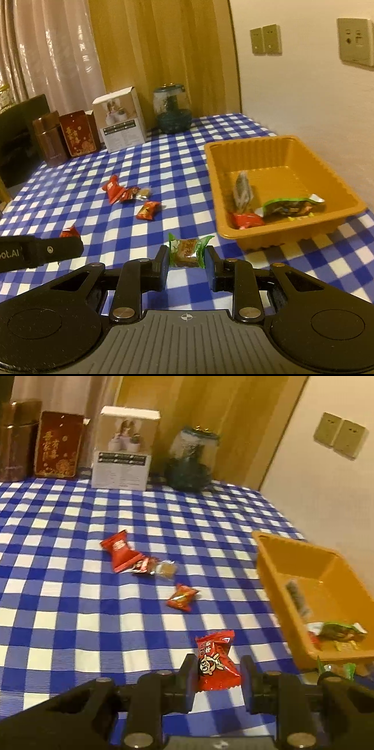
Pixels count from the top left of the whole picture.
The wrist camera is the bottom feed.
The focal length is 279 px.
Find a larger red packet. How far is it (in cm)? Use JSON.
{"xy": [121, 551], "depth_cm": 39.3}
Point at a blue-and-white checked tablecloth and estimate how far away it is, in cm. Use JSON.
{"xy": [22, 566], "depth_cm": 32.5}
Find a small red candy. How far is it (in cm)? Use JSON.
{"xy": [183, 598], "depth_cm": 36.8}
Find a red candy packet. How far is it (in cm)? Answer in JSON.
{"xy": [215, 661], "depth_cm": 14.8}
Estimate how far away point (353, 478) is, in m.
0.550
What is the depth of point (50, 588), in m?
0.319
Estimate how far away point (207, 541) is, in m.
0.529
